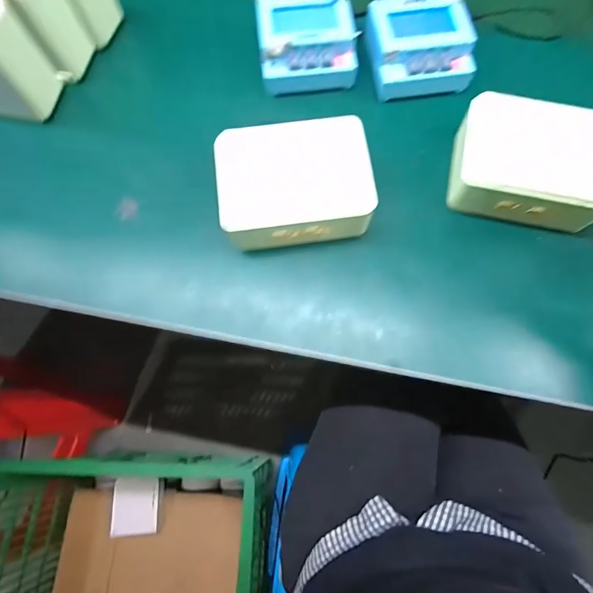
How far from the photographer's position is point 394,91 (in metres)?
0.420

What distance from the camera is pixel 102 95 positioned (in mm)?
464

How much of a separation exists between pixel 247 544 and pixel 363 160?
0.586 m

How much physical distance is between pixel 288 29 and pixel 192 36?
0.142 m

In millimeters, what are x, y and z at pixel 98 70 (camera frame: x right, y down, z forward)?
(-240, -274, 463)

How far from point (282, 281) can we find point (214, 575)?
29.38 inches

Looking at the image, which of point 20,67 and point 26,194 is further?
point 26,194

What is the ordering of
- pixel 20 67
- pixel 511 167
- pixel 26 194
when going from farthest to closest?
1. pixel 26 194
2. pixel 20 67
3. pixel 511 167

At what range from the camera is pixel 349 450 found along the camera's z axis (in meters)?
0.448

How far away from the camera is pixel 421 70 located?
40.7cm

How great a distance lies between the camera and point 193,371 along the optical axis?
1.052 meters

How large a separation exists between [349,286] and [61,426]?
0.828 m

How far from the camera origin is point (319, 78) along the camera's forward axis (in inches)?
16.61

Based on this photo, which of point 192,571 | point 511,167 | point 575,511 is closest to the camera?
point 511,167

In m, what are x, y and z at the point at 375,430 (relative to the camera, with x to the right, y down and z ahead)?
(0.095, 0.161, 0.438)

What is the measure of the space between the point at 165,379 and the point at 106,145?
2.419 ft

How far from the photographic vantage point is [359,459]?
0.437m

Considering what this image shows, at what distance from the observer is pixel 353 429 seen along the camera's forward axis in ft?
1.488

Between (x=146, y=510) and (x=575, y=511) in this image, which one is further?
(x=575, y=511)

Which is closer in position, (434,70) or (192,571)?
(434,70)

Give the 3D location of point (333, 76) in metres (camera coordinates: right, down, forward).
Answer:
(0.042, -0.247, 0.421)

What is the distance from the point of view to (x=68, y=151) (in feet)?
1.497

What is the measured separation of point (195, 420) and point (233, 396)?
0.403 feet
